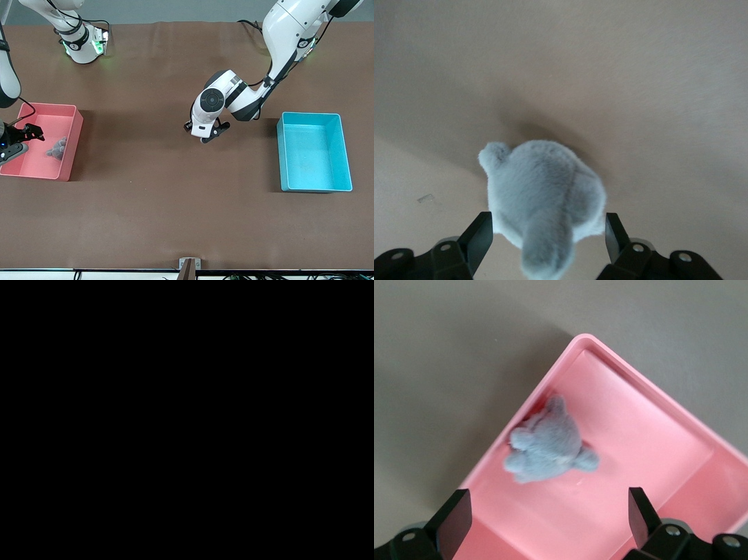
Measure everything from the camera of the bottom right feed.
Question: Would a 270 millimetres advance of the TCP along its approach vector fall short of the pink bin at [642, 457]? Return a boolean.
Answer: false

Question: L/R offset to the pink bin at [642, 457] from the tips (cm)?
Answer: 11.2 right

